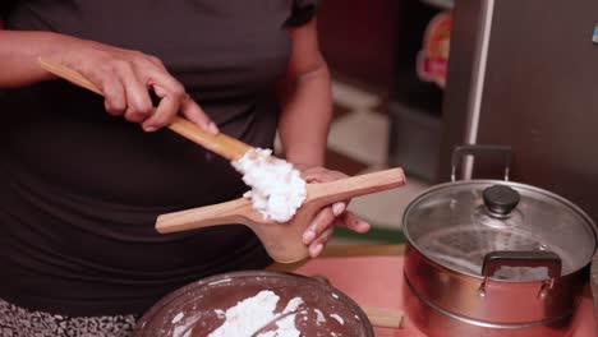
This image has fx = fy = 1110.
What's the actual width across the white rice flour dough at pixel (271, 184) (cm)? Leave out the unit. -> 5.4
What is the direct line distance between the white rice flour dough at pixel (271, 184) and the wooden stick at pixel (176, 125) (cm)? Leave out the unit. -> 11.5
